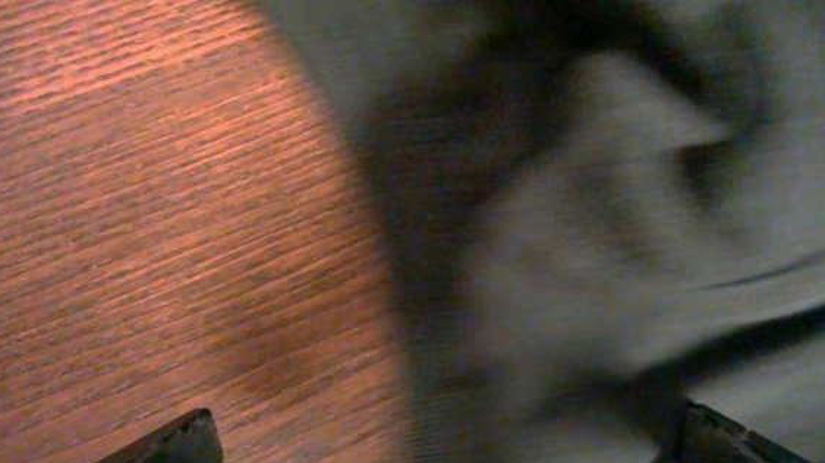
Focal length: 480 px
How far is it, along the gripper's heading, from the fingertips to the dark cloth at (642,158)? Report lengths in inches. 1.9 in.
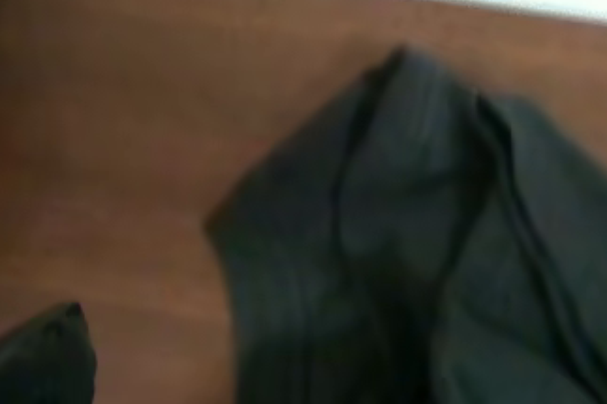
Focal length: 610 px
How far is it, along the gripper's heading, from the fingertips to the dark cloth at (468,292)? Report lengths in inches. 2.8 in.
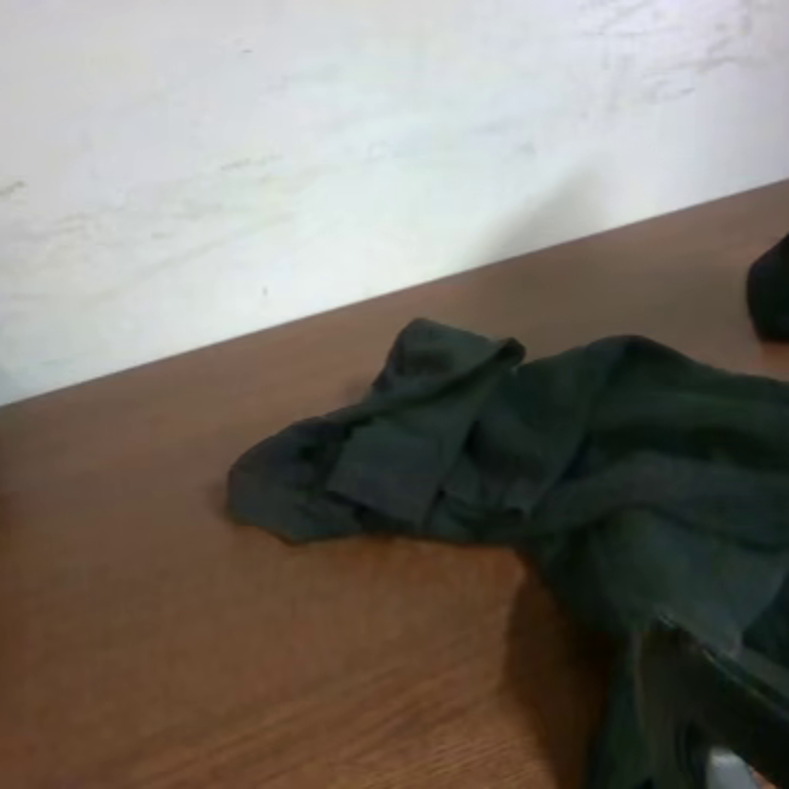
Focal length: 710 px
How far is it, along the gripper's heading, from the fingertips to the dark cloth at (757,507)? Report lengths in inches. 6.9 in.
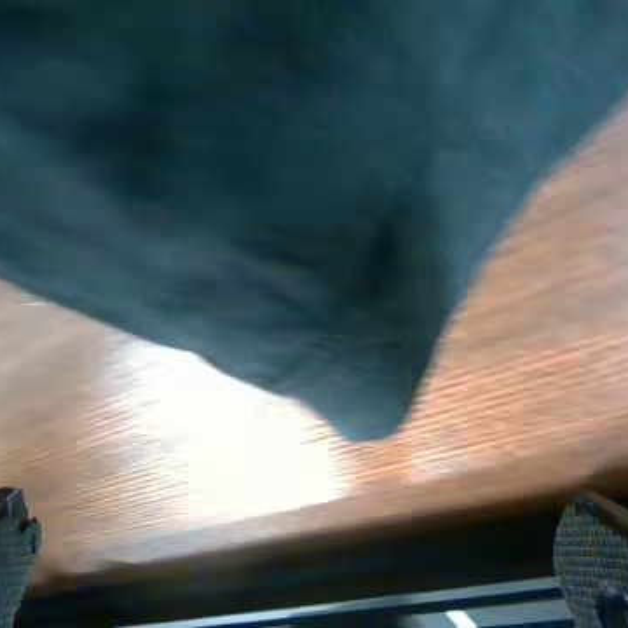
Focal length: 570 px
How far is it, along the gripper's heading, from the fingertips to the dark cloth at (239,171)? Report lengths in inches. 1.4 in.
